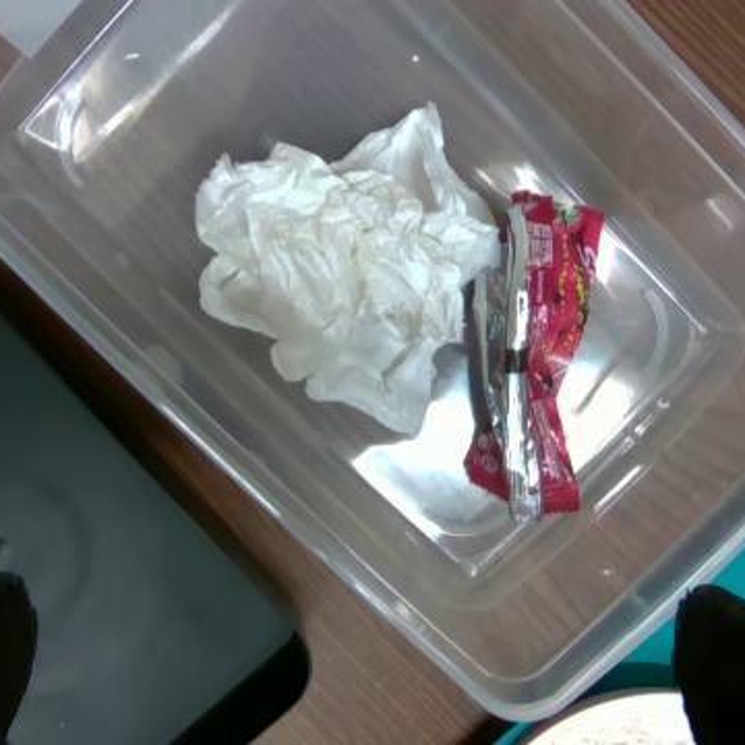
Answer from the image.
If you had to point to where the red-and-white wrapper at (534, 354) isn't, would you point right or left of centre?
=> Left
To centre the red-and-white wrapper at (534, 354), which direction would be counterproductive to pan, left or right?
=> Left
